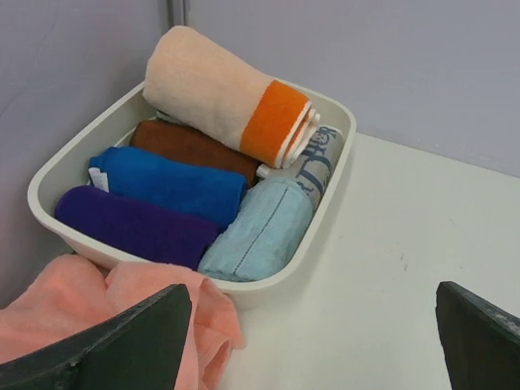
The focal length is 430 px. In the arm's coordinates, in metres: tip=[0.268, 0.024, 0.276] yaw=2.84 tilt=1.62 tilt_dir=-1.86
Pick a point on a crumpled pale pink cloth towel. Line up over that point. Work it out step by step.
Crumpled pale pink cloth towel: at (50, 317)
Spot straight below the gripper: below the image
Offset right in the image: about -0.193 m
Offset up in the image: about 0.111 m
Image right, in the arm's axes = (cos(yaw), sin(yaw)) = (cos(2.84), sin(2.84)) = (-0.955, 0.297)
Image up, in the arm's axes = (-sin(yaw), cos(yaw)) = (-0.297, -0.955)
Move = offset right * image right + offset up * image up = -0.193 * (-0.955, 0.297) + 0.111 * (-0.297, -0.955) = (0.151, -0.163) m
Target = tip + move = (0.268, 0.024) + (0.151, -0.163) = (0.419, -0.139) m
Distance to move = sqrt(0.151^2 + (-0.163)^2) = 0.222 m
Lined up before the move (within 0.02 m)? 0.222 >= 0.02, so no
